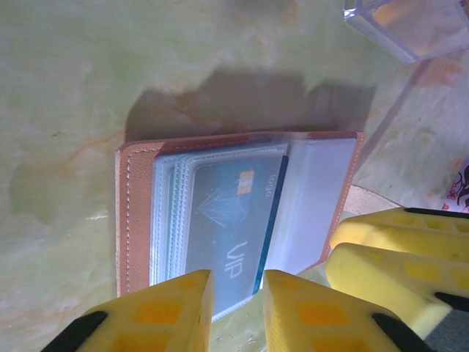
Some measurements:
To put the box @ <410, 25> at the image centre by turning the camera, should the camera turn left or right? Answer: Right.
If you stood in front of the camera, facing it, which way, right or left, would you turn your head to look straight at the card holder @ <135, 220>? Answer: Right.
As a diptych made by cutting this image in two, which panel shows the part of the card holder @ <135, 220>, left or right? Answer: Left.
